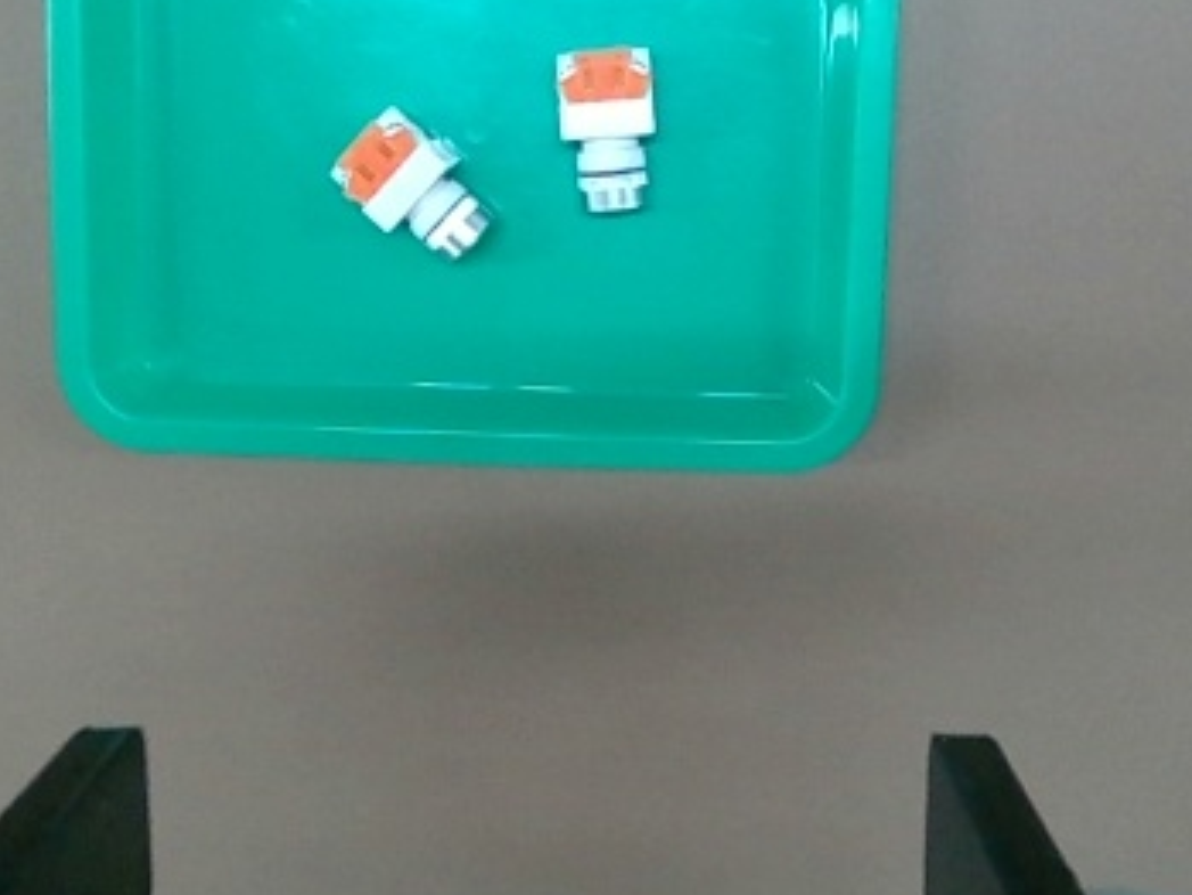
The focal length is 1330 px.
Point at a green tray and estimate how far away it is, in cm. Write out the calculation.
Location: (203, 319)
Opposite edges: (53, 115), (893, 137)
Apparent size = √((893 - 53)² + (137 - 115)²) = 840 px
Actual size ≈ 33.1 cm
Depth = focal length · actual size / apparent size = 1330 · 33.1 / 840 = 52.4 cm
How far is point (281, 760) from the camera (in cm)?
58.1
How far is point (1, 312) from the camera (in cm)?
56.0
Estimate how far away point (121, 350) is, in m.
0.55
